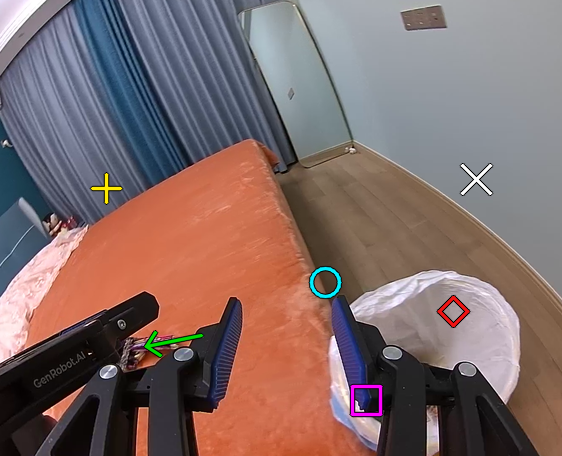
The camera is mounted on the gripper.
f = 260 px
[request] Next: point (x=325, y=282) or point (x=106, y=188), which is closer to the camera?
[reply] point (x=325, y=282)
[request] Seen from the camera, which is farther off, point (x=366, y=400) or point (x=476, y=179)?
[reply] point (x=476, y=179)
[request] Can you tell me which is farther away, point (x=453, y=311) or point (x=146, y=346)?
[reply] point (x=146, y=346)
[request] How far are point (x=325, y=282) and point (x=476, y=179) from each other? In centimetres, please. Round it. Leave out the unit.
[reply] 81
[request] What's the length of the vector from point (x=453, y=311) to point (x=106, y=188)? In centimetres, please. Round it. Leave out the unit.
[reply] 252
